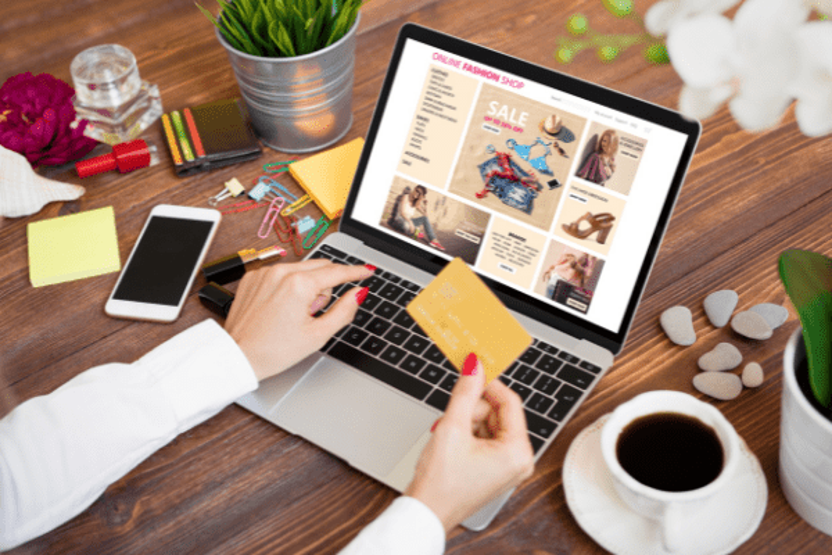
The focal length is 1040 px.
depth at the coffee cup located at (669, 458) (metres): 0.803
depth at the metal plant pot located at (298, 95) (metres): 1.058
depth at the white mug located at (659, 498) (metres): 0.760
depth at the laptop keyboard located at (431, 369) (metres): 0.913
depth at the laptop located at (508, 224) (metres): 0.936
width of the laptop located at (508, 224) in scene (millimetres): 279
